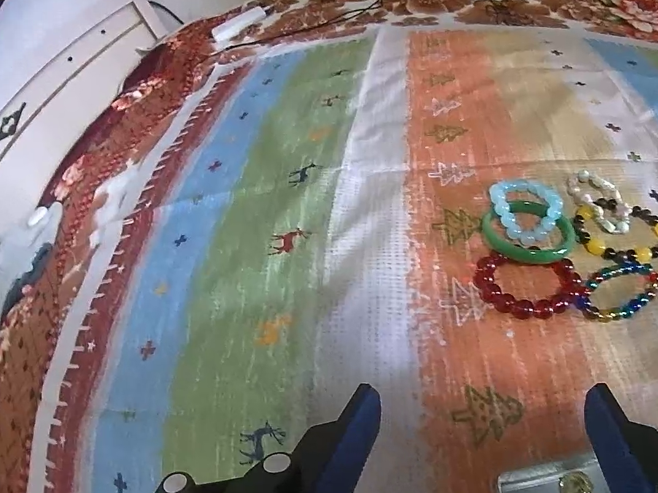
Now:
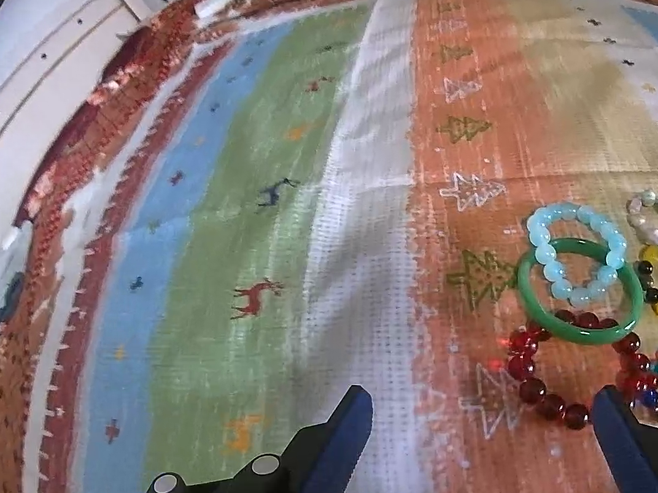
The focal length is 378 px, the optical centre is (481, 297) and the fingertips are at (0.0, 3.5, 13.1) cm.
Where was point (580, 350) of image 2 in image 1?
[528, 271]
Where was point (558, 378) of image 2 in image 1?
[511, 287]
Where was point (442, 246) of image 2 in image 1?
[429, 207]
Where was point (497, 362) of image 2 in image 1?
[467, 278]
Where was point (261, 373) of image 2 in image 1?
[291, 289]
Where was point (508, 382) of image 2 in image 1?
[475, 291]
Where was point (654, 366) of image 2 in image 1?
[585, 282]
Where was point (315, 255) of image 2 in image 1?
[337, 212]
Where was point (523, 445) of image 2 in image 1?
[485, 330]
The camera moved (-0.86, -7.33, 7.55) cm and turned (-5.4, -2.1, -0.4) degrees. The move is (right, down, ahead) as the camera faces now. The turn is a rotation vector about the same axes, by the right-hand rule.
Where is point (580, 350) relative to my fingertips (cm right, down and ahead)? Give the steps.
Match in image 1: (528, 271)
Lens distortion: small
With the camera's turn undone = (528, 271) rotated by (5.4, 2.1, 0.4) degrees = (543, 235)
Disparity in y = 235 − 350 = -115 px
Pixels from centre = 235 − 297 = -62 px
Depth = (focal length × move down − pixels from centre × move ahead) ÷ disparity = (378 × (-7.33) − (-62) × 7.55) ÷ (-115) = (-2770.74 − (-468.1)) ÷ (-115) = -2302.64 ÷ (-115) = 20.0 cm
Right of the camera ≈ 5.4 cm
Down from the camera ≈ 2.9 cm
Offset = (right, down, depth) − fingertips = (5.4, 2.9, 20.0) − (0.0, 3.5, 13.1) = (5.4, -0.6, 6.9) cm
Between the fingers? no
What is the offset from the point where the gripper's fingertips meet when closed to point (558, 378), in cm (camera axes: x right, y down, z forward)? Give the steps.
Match in image 1: (511, 287)
Lens distortion: small
With the camera's turn undone = (511, 287) rotated by (5.4, 2.1, 0.4) degrees = (525, 251)
Disparity in y = 251 − 378 = -127 px
Pixels from centre = 251 − 297 = -46 px
Depth = (focal length × move down − pixels from centre × move ahead) ÷ disparity = (378 × (-7.33) − (-46) × 7.55) ÷ (-127) = (-2770.74 − (-347.3)) ÷ (-127) = -2423.44 ÷ (-127) = 19.1 cm
Right of the camera ≈ 4.0 cm
Down from the camera ≈ 4.2 cm
Offset = (right, down, depth) − fingertips = (4.0, 4.2, 19.1) − (0.0, 3.5, 13.1) = (4.0, 0.7, 6.0) cm
Between the fingers? no
